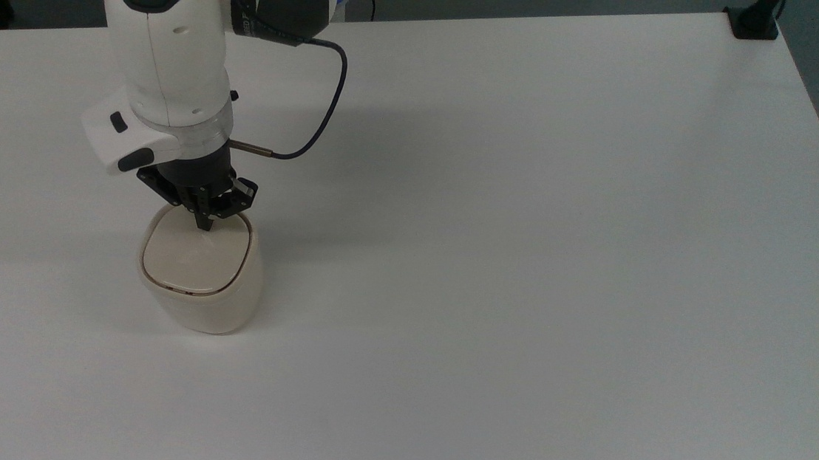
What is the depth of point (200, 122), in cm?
55.7
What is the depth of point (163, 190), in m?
0.709
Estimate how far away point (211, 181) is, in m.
0.645
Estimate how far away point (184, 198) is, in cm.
70.4
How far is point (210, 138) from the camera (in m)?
0.580
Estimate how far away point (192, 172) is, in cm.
62.2
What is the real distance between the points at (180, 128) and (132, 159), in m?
0.052
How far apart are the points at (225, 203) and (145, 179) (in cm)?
8.7
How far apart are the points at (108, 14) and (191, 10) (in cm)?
6.1
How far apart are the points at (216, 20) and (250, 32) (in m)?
0.084
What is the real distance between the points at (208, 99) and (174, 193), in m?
0.202
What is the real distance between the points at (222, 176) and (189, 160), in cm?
5.3
